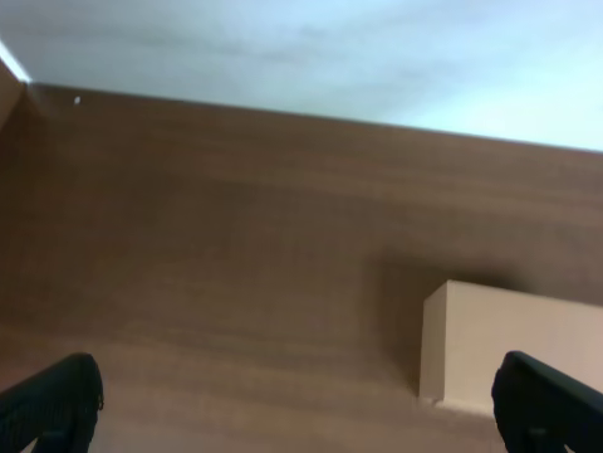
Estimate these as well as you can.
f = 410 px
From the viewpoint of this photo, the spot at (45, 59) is 69.5 cm away.
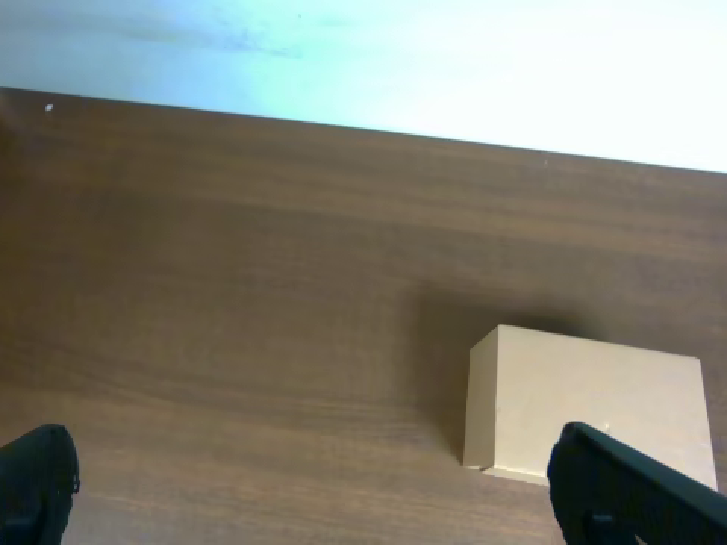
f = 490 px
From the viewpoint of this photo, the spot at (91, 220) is 62.0 cm away.
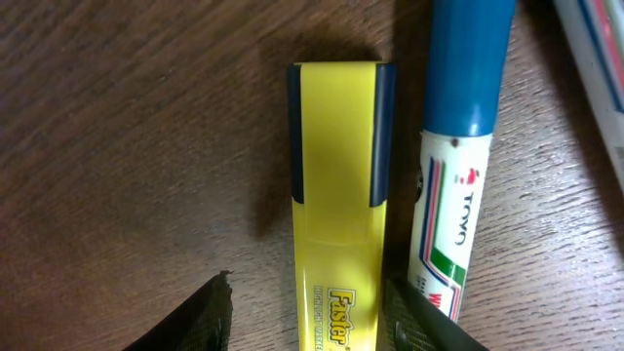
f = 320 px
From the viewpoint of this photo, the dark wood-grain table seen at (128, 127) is 9.4 cm away.
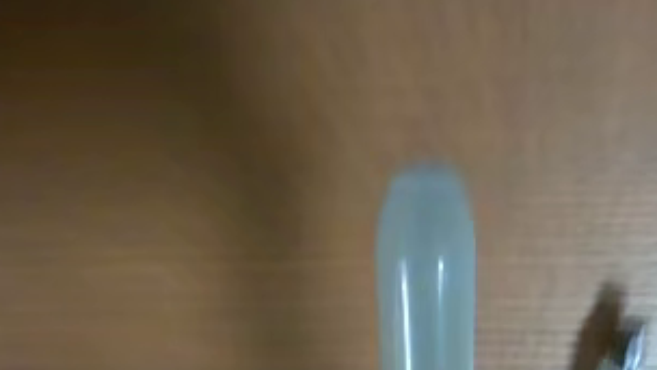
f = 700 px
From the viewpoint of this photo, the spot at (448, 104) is 13.7 cm away.
